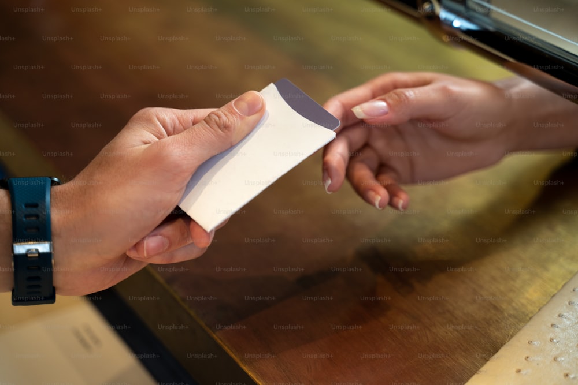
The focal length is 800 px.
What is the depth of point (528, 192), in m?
0.53
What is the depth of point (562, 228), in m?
0.50
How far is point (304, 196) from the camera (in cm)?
52.6
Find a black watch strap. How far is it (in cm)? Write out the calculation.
Location: (32, 240)
Edges: (30, 178), (33, 303)
Size in pixels = √((33 - 30)² + (303 - 178)²) = 125 px
Actual size ≈ 6.7 cm
Distance = focal length · actual size / size in pixels = 800 · 6.7 / 125 = 42.9 cm
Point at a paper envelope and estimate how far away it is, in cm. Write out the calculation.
Location: (258, 154)
Edges: (191, 217), (316, 103)
Size in pixels = √((316 - 191)² + (217 - 103)²) = 169 px
Actual size ≈ 9.3 cm
Distance = focal length · actual size / size in pixels = 800 · 9.3 / 169 = 44.0 cm
